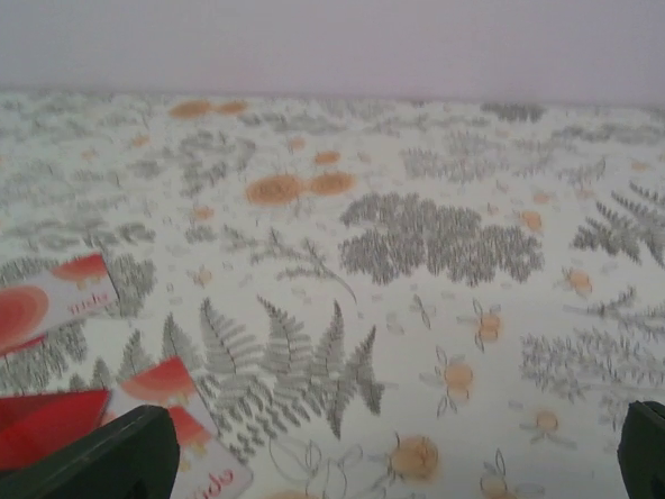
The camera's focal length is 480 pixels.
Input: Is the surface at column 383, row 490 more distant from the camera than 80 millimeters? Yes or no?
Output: yes
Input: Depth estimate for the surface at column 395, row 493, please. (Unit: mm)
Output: Looks like 178 millimeters.
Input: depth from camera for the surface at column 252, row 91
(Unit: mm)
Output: Roughly 493 millimeters.
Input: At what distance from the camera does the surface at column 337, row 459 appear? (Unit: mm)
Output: It's 192 millimeters away.
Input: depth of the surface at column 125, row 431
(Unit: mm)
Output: Estimated at 86 millimeters.
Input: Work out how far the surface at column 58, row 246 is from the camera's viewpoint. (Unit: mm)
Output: 329 millimeters or so.
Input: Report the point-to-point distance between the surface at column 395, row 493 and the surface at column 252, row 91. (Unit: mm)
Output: Approximately 413 millimeters.
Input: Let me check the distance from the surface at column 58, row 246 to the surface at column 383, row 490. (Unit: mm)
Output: Approximately 261 millimeters.
